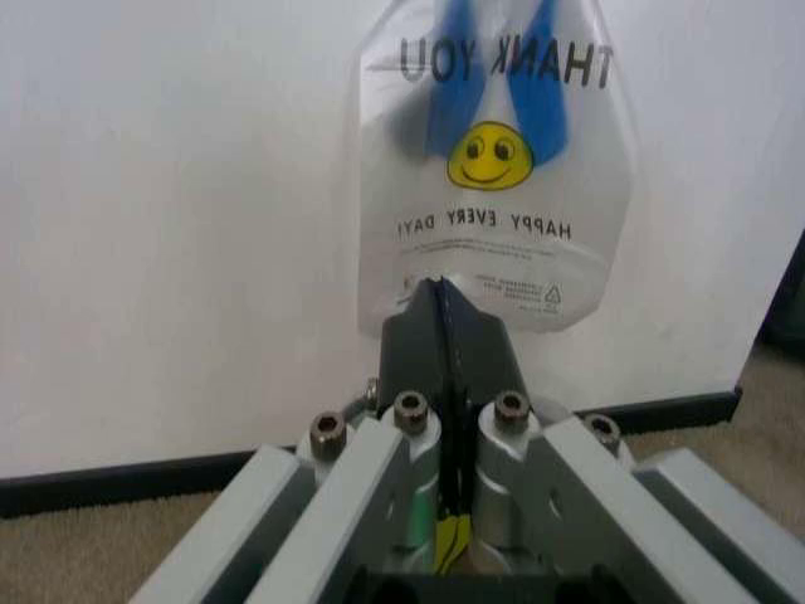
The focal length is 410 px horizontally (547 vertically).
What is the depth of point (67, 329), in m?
0.47
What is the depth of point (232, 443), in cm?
57.7
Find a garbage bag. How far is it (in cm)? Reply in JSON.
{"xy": [491, 162], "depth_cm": 47.4}
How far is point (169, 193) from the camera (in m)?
0.43
